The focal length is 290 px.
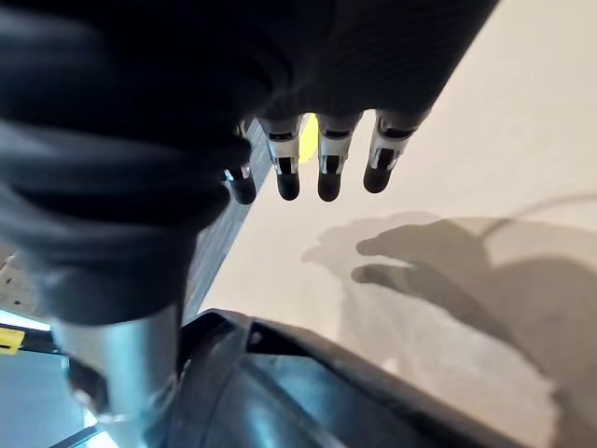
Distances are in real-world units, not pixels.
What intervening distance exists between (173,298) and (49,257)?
0.099 ft

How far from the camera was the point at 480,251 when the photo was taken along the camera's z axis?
0.15m

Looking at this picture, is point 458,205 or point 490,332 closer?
point 490,332

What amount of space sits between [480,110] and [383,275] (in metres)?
0.11

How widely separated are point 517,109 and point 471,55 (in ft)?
0.21

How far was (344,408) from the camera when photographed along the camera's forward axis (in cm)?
13.1

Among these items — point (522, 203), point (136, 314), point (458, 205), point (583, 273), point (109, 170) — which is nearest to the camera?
point (109, 170)

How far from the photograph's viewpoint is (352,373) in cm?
14.0

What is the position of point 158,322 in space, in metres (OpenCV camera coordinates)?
(-0.033, 0.022, 0.080)

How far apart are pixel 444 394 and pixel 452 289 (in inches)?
1.93

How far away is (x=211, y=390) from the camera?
0.16 meters

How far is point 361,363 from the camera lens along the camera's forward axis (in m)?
0.17

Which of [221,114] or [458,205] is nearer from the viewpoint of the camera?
[221,114]

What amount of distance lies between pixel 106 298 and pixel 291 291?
18.0 centimetres

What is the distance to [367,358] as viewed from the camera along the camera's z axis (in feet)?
0.56

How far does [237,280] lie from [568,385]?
0.26 metres

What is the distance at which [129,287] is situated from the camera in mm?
70

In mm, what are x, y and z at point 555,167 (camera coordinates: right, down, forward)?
(127, -33, 137)

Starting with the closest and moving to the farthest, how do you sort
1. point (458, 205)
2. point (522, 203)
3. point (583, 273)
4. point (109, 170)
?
point (109, 170) < point (583, 273) < point (522, 203) < point (458, 205)

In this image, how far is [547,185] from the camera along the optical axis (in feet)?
0.45

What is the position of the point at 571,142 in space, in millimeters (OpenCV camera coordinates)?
(134, -45, 135)

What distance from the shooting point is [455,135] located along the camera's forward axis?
0.603ft

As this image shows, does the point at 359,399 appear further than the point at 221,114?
Yes
